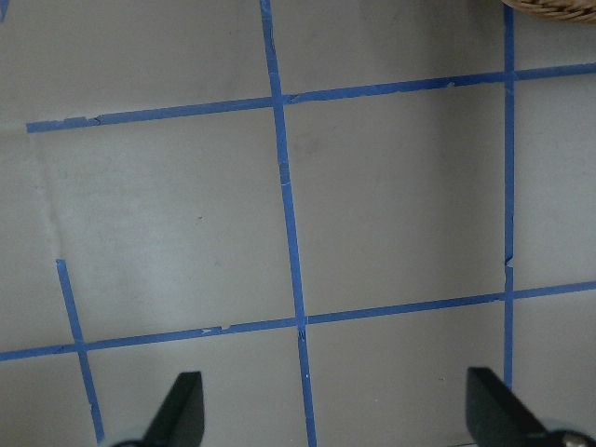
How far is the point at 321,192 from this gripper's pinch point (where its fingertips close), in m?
0.310

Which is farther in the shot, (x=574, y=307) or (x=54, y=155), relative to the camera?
(x=574, y=307)

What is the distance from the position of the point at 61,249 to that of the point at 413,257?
1.236ft

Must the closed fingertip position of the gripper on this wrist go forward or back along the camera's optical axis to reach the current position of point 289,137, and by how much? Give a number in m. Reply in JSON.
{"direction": "forward", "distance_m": 0.282}

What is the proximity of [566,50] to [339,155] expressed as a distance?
0.253m

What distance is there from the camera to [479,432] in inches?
5.29

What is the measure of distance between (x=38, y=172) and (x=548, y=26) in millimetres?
533

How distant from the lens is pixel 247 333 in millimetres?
487

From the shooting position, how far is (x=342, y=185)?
17.94 inches

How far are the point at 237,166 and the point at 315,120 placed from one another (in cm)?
9.2

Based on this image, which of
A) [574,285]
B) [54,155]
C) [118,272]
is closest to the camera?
[54,155]

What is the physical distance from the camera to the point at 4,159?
0.432 m

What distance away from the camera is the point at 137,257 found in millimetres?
461

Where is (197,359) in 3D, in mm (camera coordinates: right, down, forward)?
(-116, 155, 491)

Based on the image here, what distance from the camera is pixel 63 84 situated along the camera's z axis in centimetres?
41.9

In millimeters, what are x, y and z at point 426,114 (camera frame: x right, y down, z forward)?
(129, -112, 444)

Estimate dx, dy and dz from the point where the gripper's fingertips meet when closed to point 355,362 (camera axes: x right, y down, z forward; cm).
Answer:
(5.2, 10.4, 34.2)

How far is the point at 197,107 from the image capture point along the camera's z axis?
43.1 cm

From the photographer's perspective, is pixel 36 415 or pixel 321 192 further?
pixel 36 415

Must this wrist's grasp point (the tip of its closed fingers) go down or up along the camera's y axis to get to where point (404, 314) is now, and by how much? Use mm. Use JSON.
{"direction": "down", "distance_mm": 45}

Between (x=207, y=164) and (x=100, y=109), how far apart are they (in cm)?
11.6

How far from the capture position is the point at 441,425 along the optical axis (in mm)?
527

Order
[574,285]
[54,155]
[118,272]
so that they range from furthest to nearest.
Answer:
[574,285], [118,272], [54,155]

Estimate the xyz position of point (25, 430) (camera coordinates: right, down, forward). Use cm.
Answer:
(-32.0, 24.2, 50.1)

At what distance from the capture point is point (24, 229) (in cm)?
44.9

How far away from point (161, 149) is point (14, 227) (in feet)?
0.576
